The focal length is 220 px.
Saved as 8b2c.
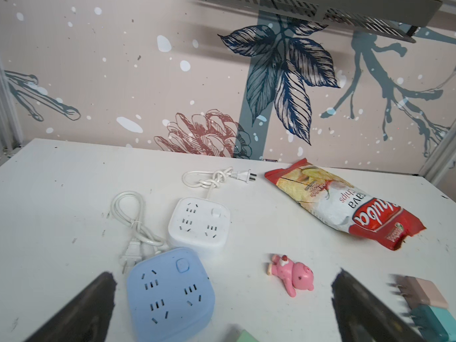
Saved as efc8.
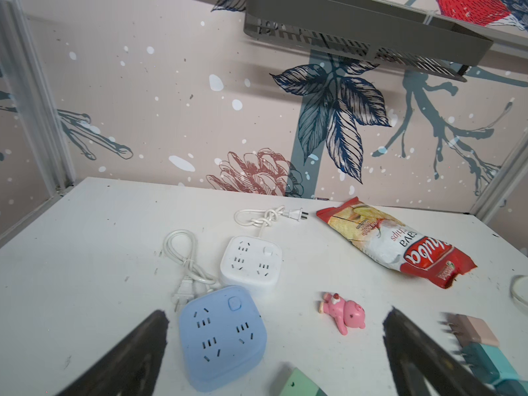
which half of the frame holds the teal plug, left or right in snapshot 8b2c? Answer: right
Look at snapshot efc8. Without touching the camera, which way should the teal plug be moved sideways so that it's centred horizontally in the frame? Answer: left
